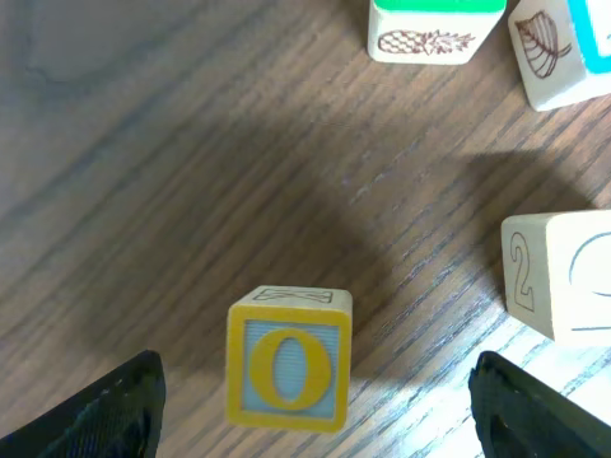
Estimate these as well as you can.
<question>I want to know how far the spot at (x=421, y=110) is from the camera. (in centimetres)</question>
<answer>12 cm.</answer>
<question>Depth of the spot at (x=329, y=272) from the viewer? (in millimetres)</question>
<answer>126 mm.</answer>
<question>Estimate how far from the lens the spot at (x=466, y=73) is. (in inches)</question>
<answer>5 in.</answer>
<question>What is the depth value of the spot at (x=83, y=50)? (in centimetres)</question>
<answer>13 cm.</answer>
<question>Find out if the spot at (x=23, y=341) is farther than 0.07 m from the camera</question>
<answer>Yep.</answer>
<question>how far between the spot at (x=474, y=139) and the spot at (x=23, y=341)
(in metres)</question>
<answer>0.16 m.</answer>
